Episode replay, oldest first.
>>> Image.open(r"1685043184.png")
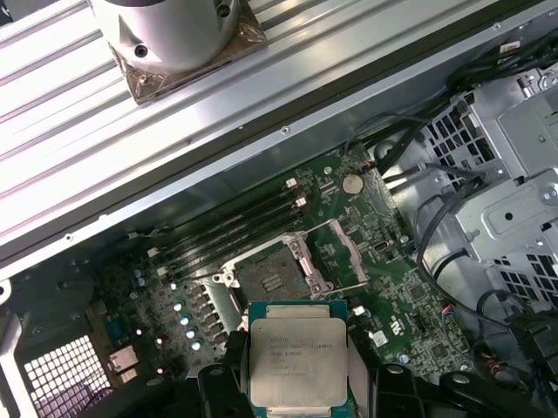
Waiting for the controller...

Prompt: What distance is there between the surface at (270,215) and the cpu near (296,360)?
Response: 20.1 cm

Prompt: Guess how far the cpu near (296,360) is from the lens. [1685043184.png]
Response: 15.0 cm

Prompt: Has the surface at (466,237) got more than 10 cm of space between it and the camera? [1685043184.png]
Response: yes

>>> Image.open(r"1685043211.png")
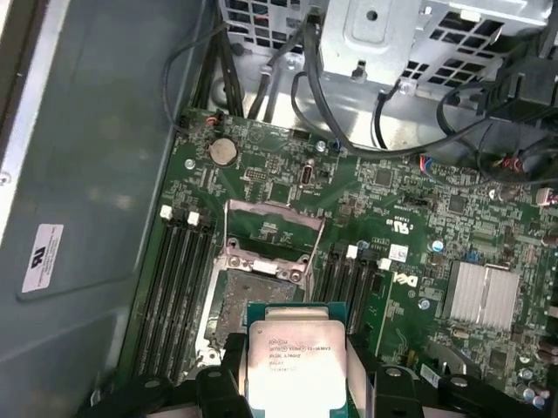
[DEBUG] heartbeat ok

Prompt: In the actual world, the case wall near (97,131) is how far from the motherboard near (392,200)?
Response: 20.1 cm

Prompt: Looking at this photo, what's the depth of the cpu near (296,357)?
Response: 15.2 cm

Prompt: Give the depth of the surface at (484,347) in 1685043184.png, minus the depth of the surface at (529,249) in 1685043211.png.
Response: 7.7 cm

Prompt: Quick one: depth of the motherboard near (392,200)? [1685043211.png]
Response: 26.1 cm

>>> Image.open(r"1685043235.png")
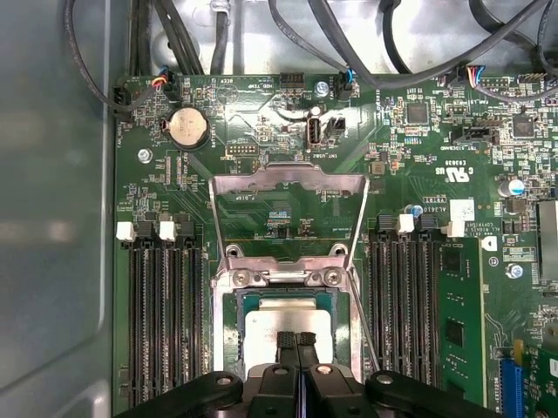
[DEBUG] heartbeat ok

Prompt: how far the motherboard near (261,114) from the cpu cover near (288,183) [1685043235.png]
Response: 4.0 cm

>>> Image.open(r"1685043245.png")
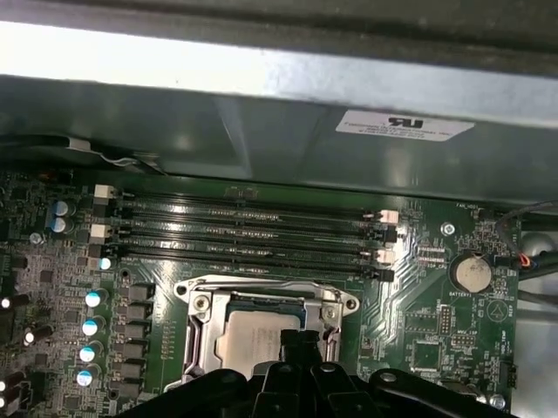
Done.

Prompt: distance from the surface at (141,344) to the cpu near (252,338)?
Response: 6.0 cm

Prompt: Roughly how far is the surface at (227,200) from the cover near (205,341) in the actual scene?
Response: 7.7 cm

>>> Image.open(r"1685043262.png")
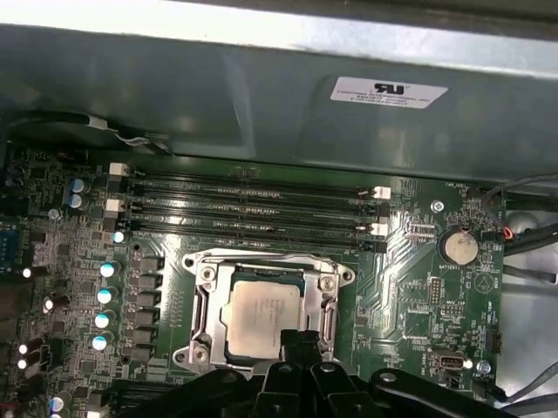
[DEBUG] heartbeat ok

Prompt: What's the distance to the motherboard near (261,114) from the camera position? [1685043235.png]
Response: 18.5 cm

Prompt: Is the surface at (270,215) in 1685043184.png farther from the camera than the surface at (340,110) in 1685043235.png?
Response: yes

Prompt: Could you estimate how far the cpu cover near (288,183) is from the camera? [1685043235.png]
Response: 18.4 cm

